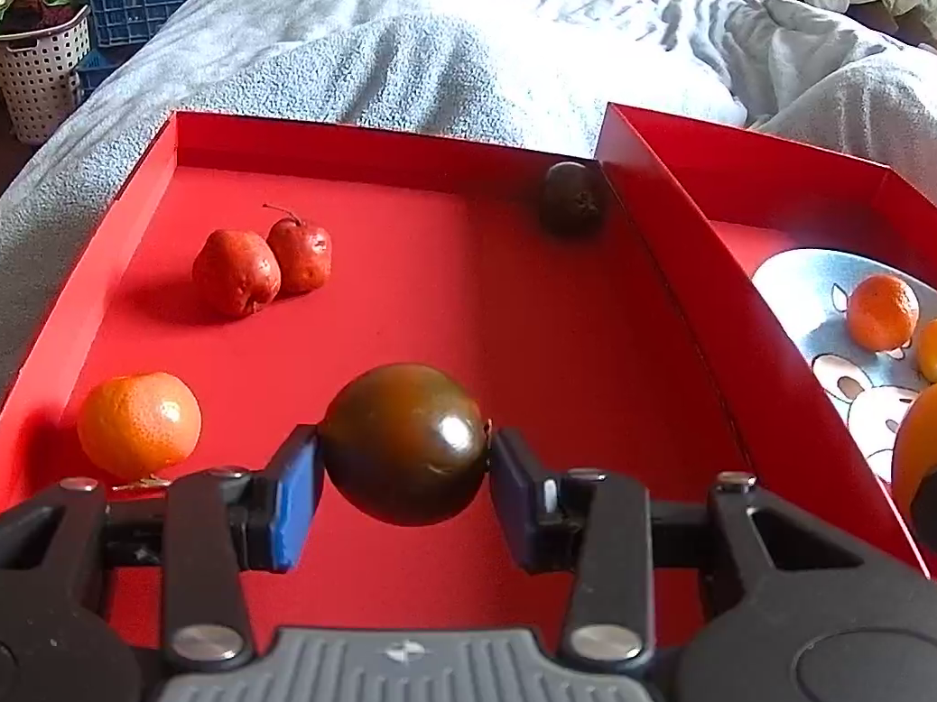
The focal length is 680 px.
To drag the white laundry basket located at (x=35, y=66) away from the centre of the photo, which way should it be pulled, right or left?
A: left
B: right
A
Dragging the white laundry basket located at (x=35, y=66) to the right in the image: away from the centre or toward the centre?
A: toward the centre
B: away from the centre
A
